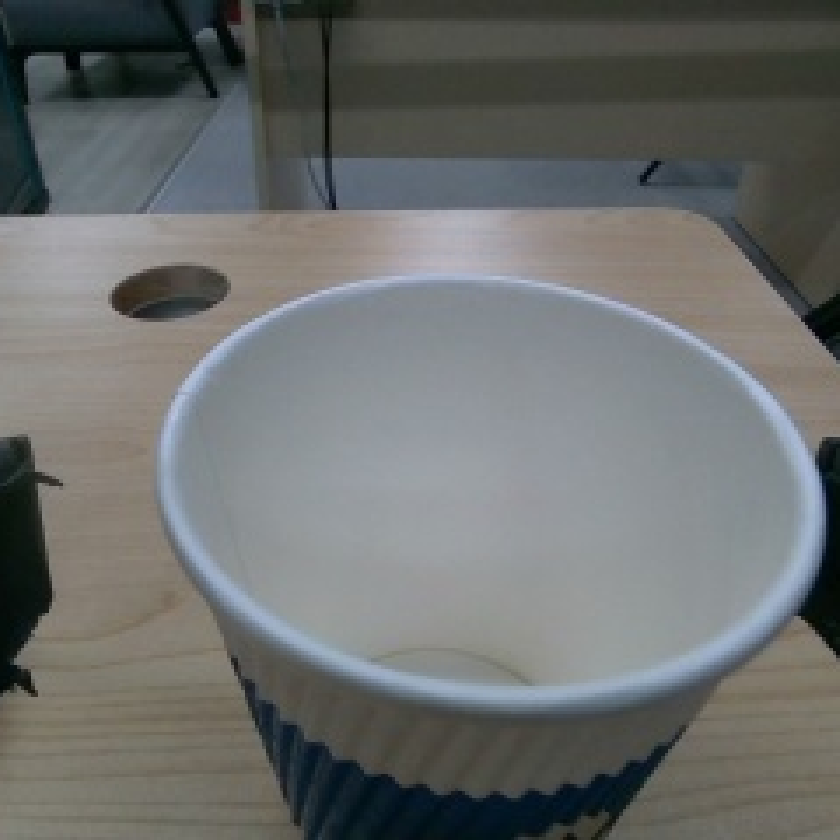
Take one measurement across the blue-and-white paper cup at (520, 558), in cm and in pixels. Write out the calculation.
Actual size ~ 5.9 cm
Opposite edges: (180, 558), (820, 558)
Size in the image = 820 - 180 = 640 px
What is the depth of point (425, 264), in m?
0.337
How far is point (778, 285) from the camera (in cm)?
171.2
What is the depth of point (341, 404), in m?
0.129
